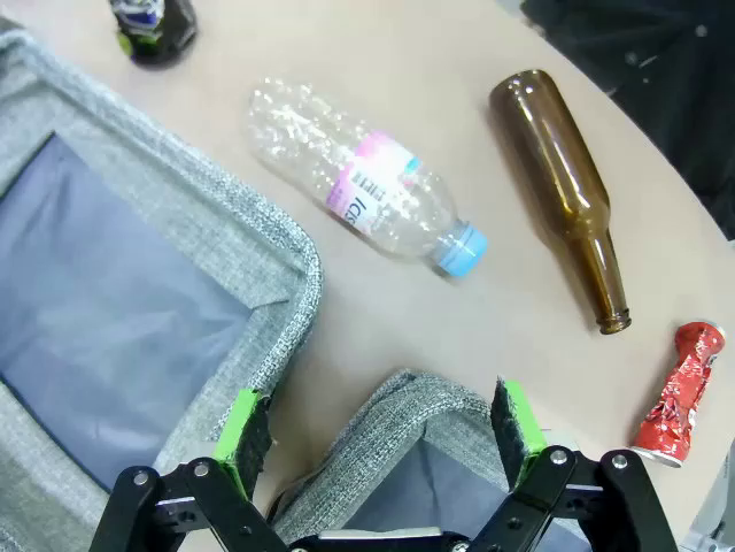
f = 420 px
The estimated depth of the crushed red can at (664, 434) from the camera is 24.7cm.
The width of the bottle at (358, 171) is 5.5cm.
